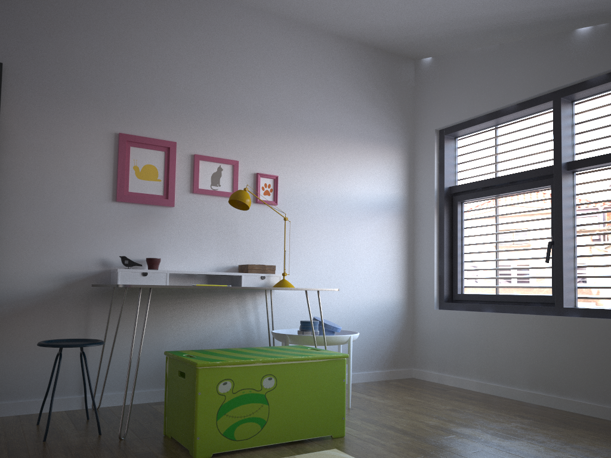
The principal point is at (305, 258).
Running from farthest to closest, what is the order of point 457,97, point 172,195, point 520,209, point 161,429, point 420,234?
1. point 420,234
2. point 457,97
3. point 520,209
4. point 172,195
5. point 161,429

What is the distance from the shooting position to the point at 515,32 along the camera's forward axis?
3.67 metres

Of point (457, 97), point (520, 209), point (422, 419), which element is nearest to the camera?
point (422, 419)

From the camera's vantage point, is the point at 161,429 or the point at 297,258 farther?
the point at 297,258

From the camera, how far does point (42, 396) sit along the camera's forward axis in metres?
3.09

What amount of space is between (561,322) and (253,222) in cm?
220

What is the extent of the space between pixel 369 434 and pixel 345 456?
1.38 feet

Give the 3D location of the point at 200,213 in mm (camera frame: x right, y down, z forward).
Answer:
(-726, -305, 3643)

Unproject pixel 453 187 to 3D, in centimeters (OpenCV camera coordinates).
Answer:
(124, -59, 444)

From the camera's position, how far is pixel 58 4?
3227 mm

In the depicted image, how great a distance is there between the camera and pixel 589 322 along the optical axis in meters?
3.28

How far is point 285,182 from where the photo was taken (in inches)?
158

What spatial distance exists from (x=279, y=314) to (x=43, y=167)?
1846mm

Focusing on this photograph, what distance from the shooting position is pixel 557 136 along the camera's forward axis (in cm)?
358

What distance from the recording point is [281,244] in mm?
3966

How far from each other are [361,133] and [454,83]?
862 millimetres

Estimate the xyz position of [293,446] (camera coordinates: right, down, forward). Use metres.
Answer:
(-0.05, 0.89, 2.49)

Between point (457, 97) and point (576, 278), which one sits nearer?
point (576, 278)

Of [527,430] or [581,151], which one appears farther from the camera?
[581,151]

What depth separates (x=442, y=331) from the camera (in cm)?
432

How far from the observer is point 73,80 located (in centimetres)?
325

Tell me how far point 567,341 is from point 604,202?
3.05 ft

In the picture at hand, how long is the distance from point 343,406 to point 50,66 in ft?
8.63
